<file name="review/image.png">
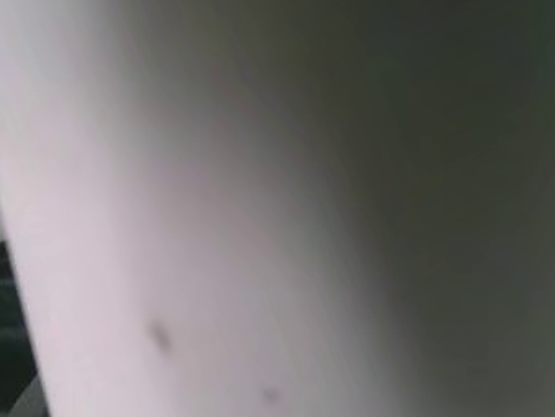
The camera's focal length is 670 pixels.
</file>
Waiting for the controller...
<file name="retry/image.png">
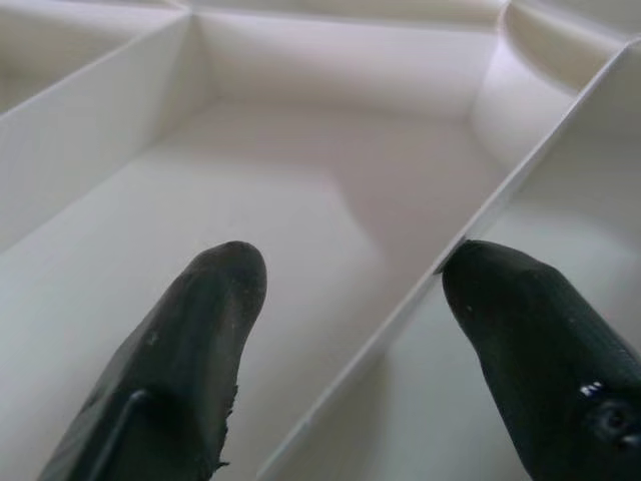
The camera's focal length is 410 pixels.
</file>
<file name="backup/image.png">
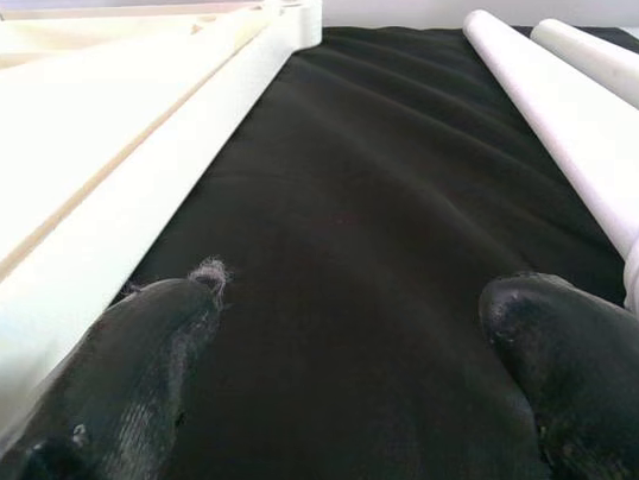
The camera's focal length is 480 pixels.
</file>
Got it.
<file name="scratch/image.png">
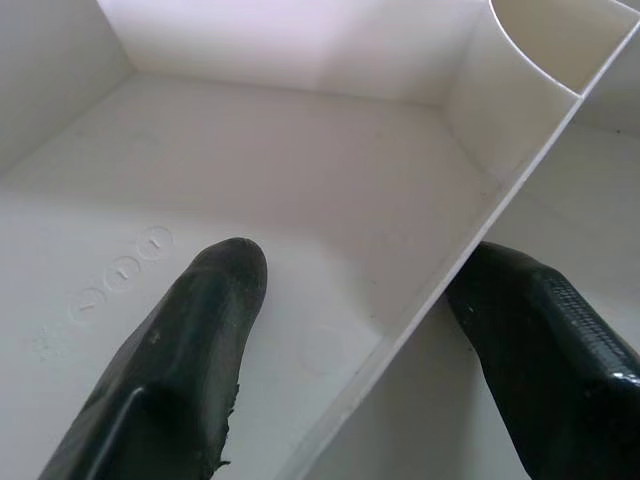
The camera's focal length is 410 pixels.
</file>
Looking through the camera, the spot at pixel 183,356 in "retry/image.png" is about 5.9 centimeters away.
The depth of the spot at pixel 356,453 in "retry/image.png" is 9.8 centimeters.
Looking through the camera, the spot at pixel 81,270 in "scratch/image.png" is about 11.1 centimeters away.
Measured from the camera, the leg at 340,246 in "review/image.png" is 4.6 centimeters away.
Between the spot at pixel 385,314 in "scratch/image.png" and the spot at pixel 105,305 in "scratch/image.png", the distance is 7.4 centimeters.
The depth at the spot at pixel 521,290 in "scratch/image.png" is 6.9 centimeters.
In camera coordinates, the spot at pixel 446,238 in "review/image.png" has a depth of 4.7 centimeters.
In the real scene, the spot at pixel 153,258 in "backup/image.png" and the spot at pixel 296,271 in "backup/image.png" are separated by 5.5 centimeters, point to point.
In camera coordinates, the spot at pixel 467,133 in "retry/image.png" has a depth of 18.3 centimeters.
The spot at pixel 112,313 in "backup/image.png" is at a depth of 7.8 centimeters.
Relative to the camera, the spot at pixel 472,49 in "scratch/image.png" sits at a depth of 12.3 centimeters.
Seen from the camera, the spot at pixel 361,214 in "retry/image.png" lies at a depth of 15.6 centimeters.
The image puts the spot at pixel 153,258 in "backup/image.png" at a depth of 18.5 centimeters.
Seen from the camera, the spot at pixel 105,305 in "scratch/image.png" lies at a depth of 10.8 centimeters.
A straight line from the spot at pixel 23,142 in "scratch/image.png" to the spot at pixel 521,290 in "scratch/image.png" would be 16.9 centimeters long.
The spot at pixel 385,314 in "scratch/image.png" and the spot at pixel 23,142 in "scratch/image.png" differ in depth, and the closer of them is the spot at pixel 385,314 in "scratch/image.png".
